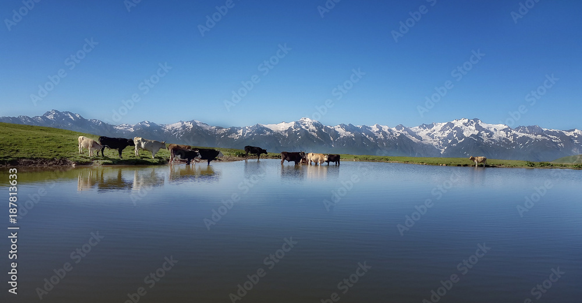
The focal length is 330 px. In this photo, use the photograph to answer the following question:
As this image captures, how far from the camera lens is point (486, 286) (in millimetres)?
6719

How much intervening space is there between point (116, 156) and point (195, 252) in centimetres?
3617

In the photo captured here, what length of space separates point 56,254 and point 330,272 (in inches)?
248

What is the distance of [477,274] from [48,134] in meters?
56.8

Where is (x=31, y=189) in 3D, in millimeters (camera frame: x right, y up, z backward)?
(-13140, -1902, -16578)

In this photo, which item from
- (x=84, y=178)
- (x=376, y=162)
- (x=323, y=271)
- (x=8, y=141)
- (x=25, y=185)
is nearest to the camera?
(x=323, y=271)

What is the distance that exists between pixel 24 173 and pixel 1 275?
22.2 m

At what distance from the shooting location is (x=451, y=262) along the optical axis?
8.05 meters

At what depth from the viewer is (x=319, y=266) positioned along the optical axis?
7453 mm

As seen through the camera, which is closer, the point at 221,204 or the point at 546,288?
the point at 546,288

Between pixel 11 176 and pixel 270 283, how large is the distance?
23.6 metres

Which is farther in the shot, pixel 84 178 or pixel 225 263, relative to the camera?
pixel 84 178

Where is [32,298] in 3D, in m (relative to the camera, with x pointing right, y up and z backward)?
(-4.41, -2.50, -5.58)

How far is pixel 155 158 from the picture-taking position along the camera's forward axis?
139 feet

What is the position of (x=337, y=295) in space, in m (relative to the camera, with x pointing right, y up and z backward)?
(0.86, -2.68, -6.10)

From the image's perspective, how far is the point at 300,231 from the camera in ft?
34.2

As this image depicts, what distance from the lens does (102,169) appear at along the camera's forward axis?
30141 mm

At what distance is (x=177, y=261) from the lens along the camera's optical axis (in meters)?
7.36

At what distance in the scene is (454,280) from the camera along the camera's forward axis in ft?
22.9

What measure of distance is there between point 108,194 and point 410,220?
46.1 ft

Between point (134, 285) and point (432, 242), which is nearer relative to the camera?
point (134, 285)

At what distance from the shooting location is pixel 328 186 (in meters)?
23.3

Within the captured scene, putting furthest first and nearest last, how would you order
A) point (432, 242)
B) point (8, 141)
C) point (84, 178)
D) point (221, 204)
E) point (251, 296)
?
point (8, 141)
point (84, 178)
point (221, 204)
point (432, 242)
point (251, 296)
